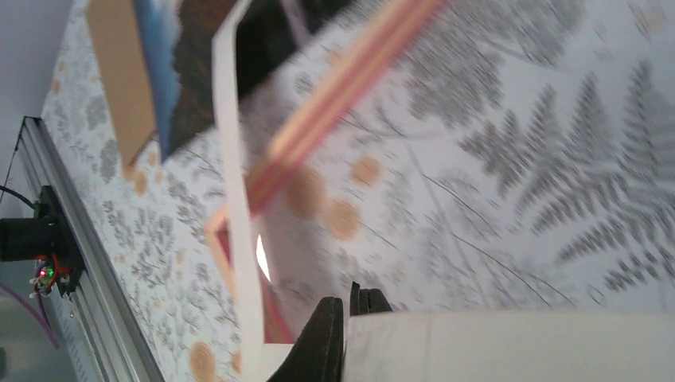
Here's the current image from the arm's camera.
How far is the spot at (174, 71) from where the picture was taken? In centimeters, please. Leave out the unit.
37.1

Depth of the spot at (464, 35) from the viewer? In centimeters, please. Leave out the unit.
20.3

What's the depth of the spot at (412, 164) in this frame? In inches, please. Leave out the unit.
8.5

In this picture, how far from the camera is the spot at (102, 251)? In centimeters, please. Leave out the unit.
45.8

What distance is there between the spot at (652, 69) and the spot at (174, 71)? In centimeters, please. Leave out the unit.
39.6

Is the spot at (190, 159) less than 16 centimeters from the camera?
nope

